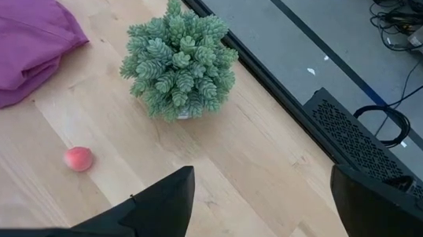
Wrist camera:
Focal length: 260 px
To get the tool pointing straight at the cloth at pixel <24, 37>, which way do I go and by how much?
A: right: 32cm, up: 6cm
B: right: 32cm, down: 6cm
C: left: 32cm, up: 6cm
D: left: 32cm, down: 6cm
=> C
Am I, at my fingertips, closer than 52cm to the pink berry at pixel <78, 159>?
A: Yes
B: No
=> A
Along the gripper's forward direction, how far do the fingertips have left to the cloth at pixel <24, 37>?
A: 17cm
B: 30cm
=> B
